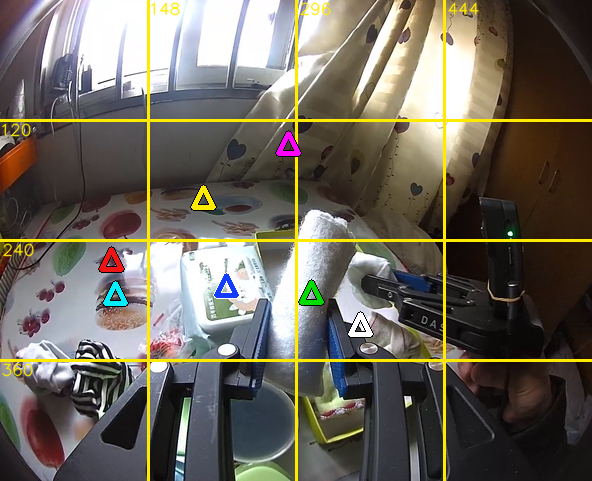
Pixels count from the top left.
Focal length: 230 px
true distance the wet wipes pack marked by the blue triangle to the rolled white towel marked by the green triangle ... 4.9 inches
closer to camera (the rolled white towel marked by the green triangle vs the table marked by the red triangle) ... The rolled white towel
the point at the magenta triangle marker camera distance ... 18.4 inches
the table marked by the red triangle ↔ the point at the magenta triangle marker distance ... 16.5 inches
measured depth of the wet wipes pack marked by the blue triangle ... 8.2 inches
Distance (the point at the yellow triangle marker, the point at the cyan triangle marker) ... 10.8 inches
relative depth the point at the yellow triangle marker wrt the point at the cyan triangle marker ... 8.3 inches
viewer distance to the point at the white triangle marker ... 10.7 inches
